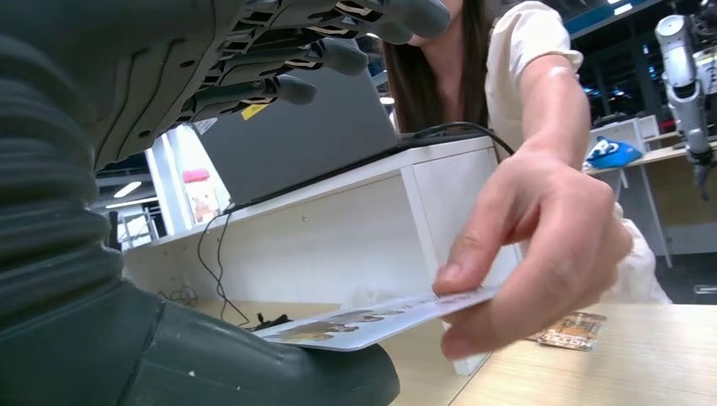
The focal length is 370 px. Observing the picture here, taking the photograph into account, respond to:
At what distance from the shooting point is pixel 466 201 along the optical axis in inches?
16.09
